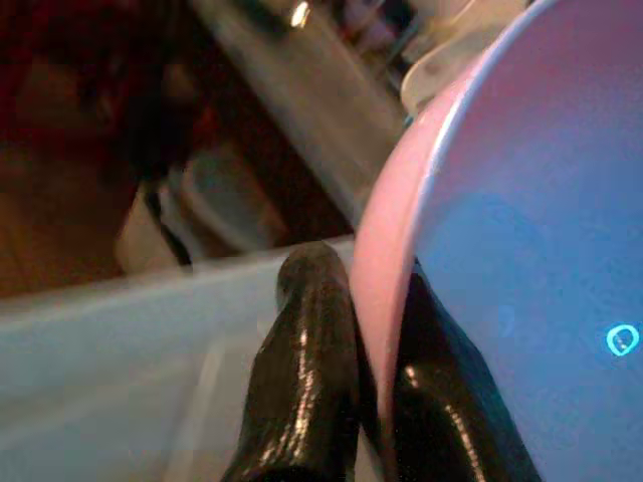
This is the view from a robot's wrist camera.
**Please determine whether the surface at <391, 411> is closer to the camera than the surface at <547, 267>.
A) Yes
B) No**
A)

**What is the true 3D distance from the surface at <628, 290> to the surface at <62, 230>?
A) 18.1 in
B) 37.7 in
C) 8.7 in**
B)

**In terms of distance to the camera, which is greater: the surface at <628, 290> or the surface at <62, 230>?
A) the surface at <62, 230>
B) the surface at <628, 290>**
A)

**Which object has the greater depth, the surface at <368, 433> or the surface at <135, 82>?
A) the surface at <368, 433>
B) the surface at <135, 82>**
B)

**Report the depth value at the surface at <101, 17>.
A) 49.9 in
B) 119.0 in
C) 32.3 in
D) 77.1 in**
C)

